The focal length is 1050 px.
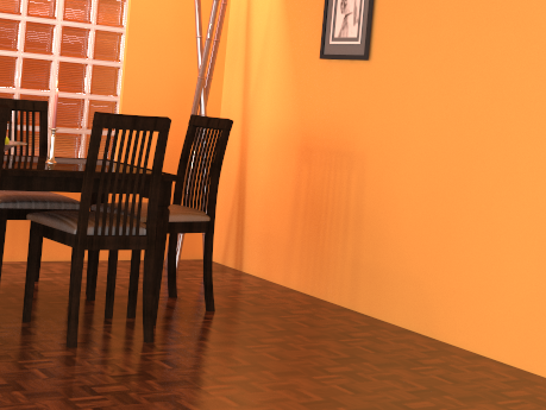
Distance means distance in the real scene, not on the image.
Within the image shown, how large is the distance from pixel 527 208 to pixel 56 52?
252 cm

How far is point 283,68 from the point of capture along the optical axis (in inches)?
205

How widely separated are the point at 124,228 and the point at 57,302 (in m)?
0.78

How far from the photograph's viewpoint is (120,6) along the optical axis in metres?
5.33

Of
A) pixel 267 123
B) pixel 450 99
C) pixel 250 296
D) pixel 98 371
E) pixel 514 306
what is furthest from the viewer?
pixel 267 123

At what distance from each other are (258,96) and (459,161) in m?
1.53

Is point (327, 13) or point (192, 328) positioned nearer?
point (192, 328)

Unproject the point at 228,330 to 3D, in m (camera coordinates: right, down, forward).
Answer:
(-0.17, 0.48, 4.08)

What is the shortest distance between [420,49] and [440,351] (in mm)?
1238

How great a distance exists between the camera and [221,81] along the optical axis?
5688mm

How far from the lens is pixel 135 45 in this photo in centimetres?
538

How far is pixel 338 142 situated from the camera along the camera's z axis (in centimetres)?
481

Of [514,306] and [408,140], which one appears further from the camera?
[408,140]

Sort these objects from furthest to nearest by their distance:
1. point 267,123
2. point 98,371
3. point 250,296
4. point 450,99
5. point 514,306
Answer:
point 267,123 > point 250,296 > point 450,99 > point 514,306 > point 98,371

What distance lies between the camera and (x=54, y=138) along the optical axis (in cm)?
407

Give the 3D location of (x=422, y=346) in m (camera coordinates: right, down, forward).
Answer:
(0.58, 0.54, 4.10)

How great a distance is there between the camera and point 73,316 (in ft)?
11.9

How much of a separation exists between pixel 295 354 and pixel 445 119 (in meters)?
1.15

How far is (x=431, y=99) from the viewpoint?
4.29m

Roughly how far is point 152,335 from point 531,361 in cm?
136

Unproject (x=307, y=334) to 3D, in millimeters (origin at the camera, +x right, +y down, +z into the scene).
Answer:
(134, 499, 4136)

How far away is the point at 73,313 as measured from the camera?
3.63 metres
